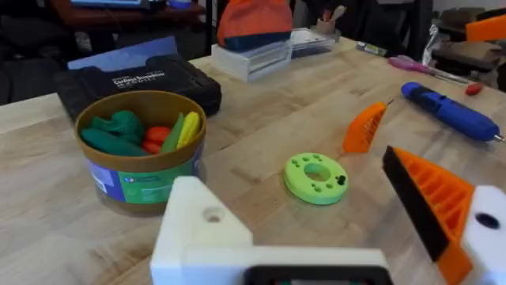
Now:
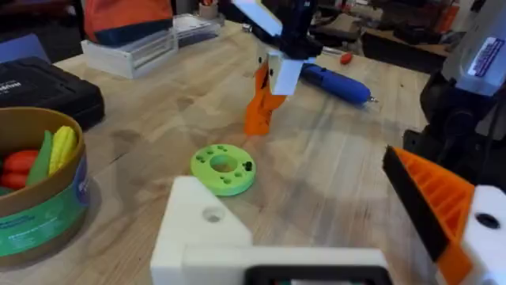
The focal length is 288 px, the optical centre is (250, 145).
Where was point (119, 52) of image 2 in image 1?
[240, 57]
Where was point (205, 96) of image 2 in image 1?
[308, 107]
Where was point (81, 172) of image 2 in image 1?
[198, 152]
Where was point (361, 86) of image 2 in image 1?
[488, 122]
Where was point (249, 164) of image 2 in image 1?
[342, 178]
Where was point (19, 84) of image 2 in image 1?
[163, 74]
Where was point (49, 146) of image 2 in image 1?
[180, 125]
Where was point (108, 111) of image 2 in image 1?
[223, 106]
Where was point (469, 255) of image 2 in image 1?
on the gripper
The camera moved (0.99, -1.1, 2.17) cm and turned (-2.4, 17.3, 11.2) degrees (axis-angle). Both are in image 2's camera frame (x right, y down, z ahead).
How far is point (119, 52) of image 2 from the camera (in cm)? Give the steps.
Same point in image 1: (240, 57)
Lens distortion: small
With the camera's turn undone = (240, 57) rotated by (2.4, -17.3, -11.2) degrees = (129, 50)
Parallax in x = 129 - 119 = 10 px
Pixels from centre = 129 - 250 = -121 px
Depth = (focal length * move right - pixels from centre * move ahead) / parallax = (288 * 0.99 - (-121) * 2.17) / 10 = (285.12 - (-262.57)) / 10 = 547.69 / 10 = 54.8 cm
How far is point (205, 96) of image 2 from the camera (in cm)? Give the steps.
Same point in image 1: (308, 107)
Lens distortion: small
With the camera's turn undone = (308, 107) rotated by (2.4, -17.3, -11.2) degrees = (211, 93)
Parallax in x = 211 - 205 = 6 px, too small to triangulate
Depth by eye ≈ 56.8 cm
